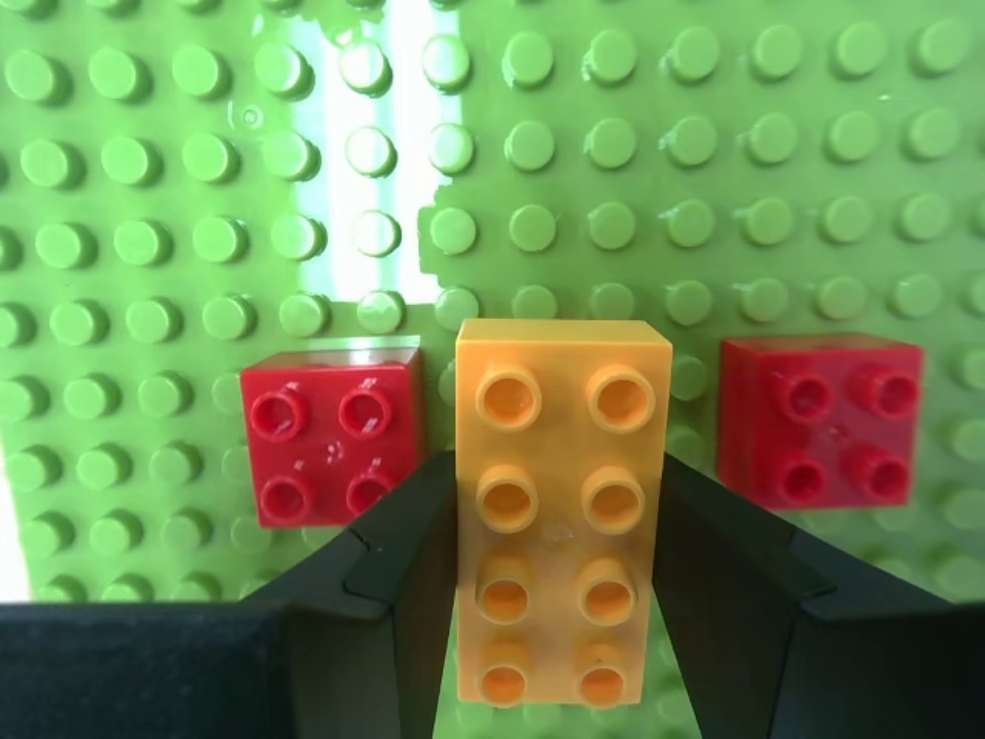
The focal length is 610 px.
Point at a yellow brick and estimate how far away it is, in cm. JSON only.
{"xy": [559, 399], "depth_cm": 9.3}
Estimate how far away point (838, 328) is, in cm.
13.1
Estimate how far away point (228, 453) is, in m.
0.133
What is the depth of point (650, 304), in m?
0.130
